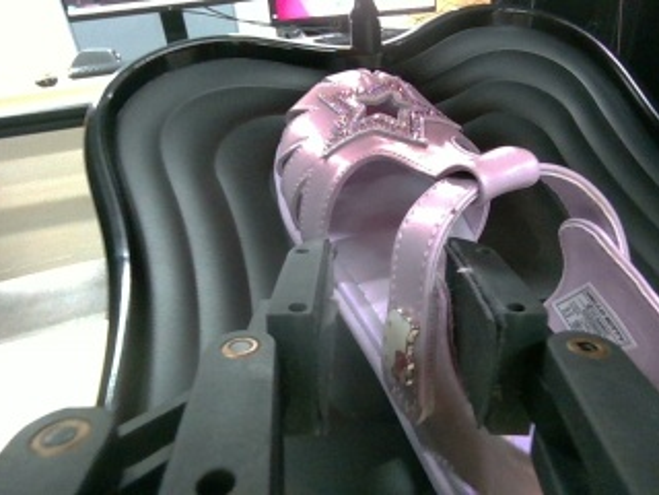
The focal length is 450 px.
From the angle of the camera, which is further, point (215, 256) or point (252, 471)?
point (215, 256)

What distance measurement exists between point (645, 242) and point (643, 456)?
0.17m

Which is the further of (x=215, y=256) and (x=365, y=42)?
(x=365, y=42)

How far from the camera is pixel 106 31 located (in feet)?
5.65

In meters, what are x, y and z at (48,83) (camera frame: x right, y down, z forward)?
(-0.760, -0.444, 1.232)

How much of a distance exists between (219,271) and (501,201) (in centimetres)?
12.5

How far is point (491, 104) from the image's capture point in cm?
23.7

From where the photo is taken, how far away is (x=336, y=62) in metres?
0.24

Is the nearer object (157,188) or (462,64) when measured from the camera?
(157,188)

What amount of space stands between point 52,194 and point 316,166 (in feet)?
4.28

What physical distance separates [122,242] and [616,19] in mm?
1574

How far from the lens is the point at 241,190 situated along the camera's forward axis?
0.639 feet

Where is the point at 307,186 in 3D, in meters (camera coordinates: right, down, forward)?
(-0.007, -0.021, 0.158)

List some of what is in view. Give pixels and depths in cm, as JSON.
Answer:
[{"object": "pink sandal", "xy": [394, 186], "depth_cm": 16.2}]

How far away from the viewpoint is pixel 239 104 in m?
0.22

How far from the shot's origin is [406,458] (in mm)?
133

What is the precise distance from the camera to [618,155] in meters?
0.22

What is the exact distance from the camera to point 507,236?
0.19 meters
